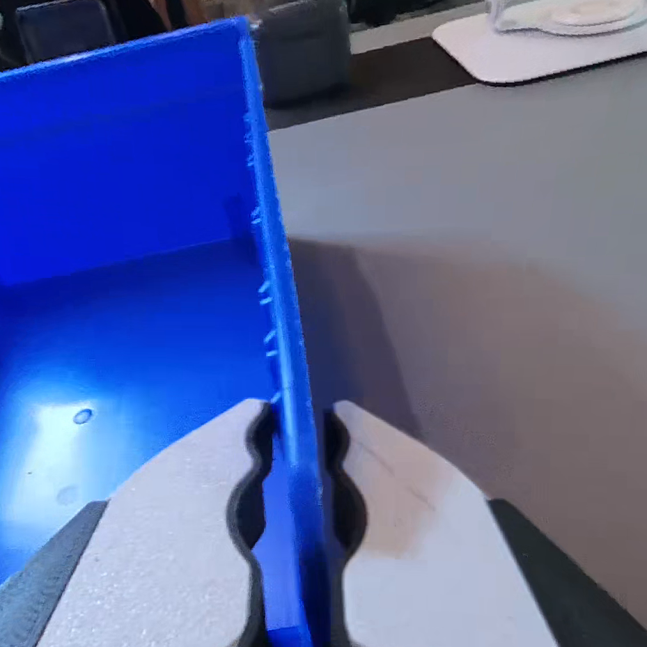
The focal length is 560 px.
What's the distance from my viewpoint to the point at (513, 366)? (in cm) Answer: About 23.7 cm
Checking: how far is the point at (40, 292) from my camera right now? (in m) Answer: About 0.340 m
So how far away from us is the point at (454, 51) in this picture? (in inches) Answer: About 20.8 in
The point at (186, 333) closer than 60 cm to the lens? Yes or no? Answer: Yes
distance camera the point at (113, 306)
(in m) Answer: About 0.316 m
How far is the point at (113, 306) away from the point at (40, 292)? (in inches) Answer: About 2.3 in
